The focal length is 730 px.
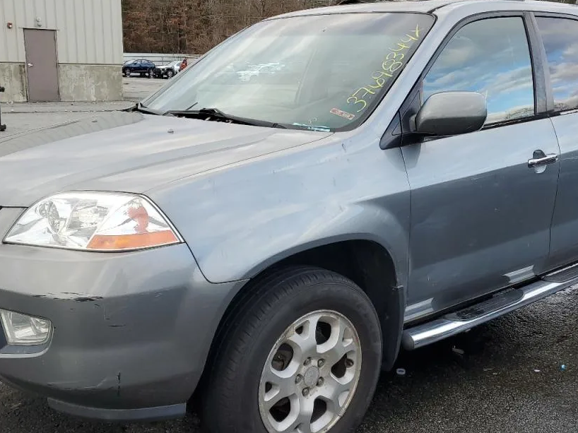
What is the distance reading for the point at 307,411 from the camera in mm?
2753

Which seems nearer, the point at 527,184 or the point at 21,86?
the point at 527,184

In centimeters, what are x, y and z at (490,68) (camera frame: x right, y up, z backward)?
(98, 72, -354)

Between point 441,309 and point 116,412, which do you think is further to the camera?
point 441,309

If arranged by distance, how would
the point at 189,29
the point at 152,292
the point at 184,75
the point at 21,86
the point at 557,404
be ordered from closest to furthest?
1. the point at 152,292
2. the point at 557,404
3. the point at 184,75
4. the point at 21,86
5. the point at 189,29

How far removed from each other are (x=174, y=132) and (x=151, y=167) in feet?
1.89

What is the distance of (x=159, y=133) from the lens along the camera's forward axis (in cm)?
316

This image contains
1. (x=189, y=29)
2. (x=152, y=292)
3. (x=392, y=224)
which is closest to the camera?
(x=152, y=292)

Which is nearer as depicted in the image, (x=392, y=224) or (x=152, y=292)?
(x=152, y=292)

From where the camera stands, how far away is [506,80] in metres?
3.59

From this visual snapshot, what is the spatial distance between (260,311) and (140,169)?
2.18 feet

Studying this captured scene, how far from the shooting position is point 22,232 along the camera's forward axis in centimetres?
244

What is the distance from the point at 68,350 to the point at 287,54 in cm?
199

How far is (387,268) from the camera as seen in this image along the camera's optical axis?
2.96 m

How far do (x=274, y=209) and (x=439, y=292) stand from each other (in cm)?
107

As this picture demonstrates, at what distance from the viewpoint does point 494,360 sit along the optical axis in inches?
156

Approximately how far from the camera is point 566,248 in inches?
155

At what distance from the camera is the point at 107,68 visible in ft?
90.7

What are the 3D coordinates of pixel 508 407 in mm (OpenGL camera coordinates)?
(1050, -913, -3392)

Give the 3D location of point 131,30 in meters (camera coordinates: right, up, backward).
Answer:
(-14.02, 16.59, -66.73)

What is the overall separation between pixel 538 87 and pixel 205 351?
2334 millimetres

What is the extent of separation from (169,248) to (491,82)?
1951 millimetres

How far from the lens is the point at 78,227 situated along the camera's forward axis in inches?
94.0
